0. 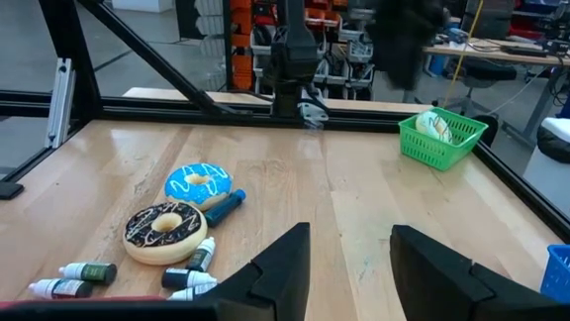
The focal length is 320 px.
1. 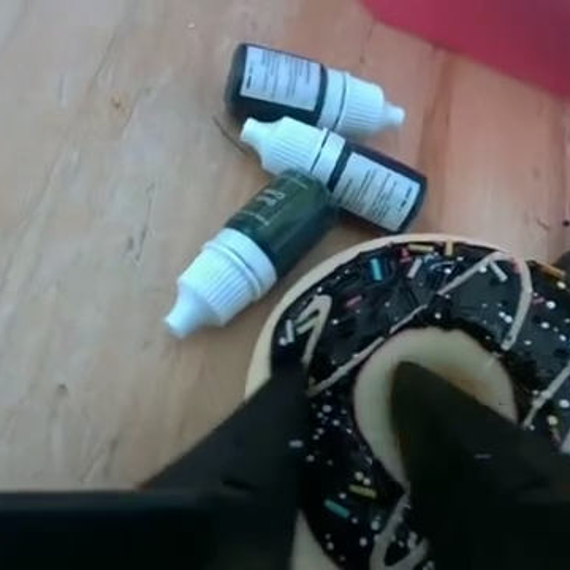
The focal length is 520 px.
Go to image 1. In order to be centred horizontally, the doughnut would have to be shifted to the left.
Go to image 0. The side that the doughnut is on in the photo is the left.
